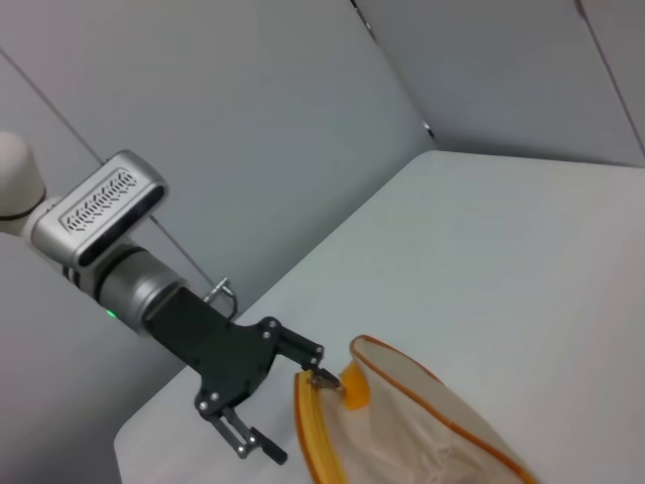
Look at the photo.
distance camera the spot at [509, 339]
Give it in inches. 20.1
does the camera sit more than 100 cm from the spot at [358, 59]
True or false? false
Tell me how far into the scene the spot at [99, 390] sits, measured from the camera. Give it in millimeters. 803
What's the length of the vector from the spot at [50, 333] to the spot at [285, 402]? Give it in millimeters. 338
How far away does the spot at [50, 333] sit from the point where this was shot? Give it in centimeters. 76.8
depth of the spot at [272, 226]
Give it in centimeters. 86.7
